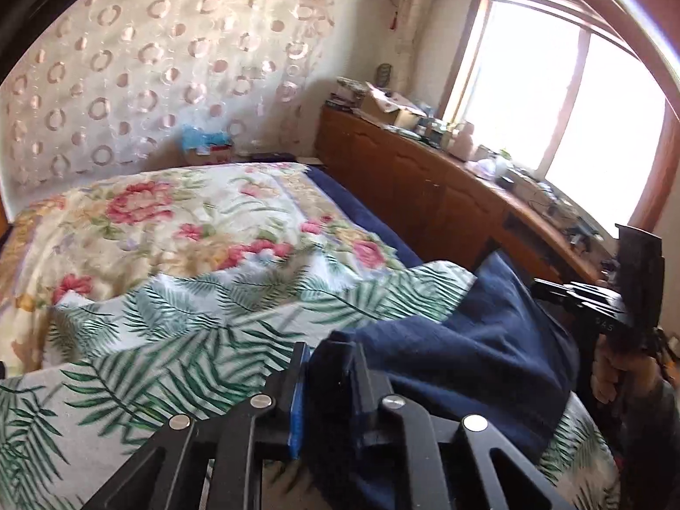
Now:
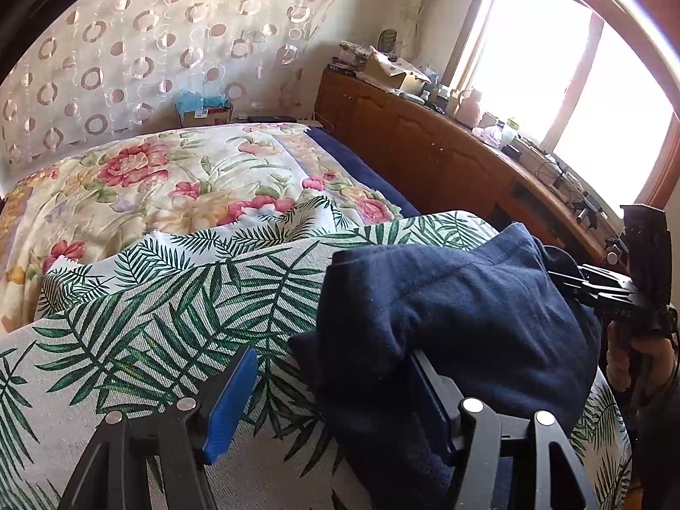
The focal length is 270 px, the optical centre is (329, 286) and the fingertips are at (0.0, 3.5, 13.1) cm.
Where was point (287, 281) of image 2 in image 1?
[275, 343]
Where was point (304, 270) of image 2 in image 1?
[289, 333]
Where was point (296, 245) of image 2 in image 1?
[283, 311]
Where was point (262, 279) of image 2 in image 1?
[254, 342]
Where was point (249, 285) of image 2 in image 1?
[244, 347]
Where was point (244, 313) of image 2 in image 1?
[239, 370]
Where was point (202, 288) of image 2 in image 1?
[206, 349]
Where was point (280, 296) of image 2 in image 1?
[268, 357]
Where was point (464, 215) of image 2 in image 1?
[444, 265]
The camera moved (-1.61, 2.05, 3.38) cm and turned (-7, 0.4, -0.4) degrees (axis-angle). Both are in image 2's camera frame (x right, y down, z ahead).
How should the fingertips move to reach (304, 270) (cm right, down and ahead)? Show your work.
Same point in image 1: (289, 333)
Lens distortion: small
With the camera's turn undone = (289, 333) rotated by (7, -0.4, 0.4) degrees = (287, 299)
Parallax in y = 299 - 270 = 29 px
Pixels from centre = 299 - 286 = 13 px
Depth = (focal length × move down - pixels from centre × move ahead) / parallax = (270 × 2.05 - 13 × 3.38) / 29 = (553.5 - 43.94) / 29 = 509.56 / 29 = 17.6 cm
Right of the camera = (x - centre x) × depth / focal length = (304 - 329) × 17.6 / 270 = -1.6 cm
Down from the camera = (y - centre y) × depth / focal length = (270 - 286) × 17.6 / 270 = -1.0 cm
From the fingertips = (right, down, depth) - fingertips = (-1.6, -1.0, 17.6) - (0.0, 3.5, 13.1) = (-1.6, -4.5, 4.5) cm
Would closing now pinch that exact spot? no
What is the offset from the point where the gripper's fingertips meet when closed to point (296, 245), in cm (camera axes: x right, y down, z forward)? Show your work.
Same point in image 1: (283, 311)
Lens distortion: small
With the camera's turn undone = (283, 311) rotated by (7, -0.4, 0.4) degrees = (281, 278)
Parallax in y = 278 - 245 = 33 px
Pixels from centre = 278 - 286 = -8 px
Depth = (focal length × move down - pixels from centre × move ahead) / parallax = (270 × 2.05 - (-8) × 3.38) / 33 = (553.5 - (-27.04)) / 33 = 580.54 / 33 = 17.6 cm
Right of the camera = (x - centre x) × depth / focal length = (296 - 329) × 17.6 / 270 = -2.2 cm
Down from the camera = (y - centre y) × depth / focal length = (245 - 286) × 17.6 / 270 = -2.7 cm
From the fingertips = (right, down, depth) - fingertips = (-2.2, -2.7, 17.6) - (0.0, 3.5, 13.1) = (-2.2, -6.2, 4.5) cm
Would closing now pinch that exact spot? no
